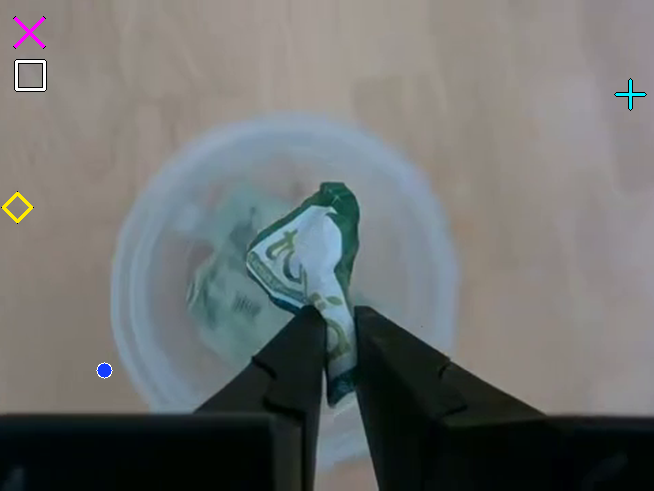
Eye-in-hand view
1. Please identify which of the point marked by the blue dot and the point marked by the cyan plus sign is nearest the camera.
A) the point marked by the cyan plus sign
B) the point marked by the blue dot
B)
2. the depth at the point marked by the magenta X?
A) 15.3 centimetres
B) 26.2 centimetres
A)
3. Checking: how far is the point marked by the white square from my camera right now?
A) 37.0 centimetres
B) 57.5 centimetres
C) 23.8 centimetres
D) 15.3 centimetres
D)
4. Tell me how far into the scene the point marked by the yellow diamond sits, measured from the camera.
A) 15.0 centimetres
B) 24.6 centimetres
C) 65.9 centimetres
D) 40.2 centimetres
A)
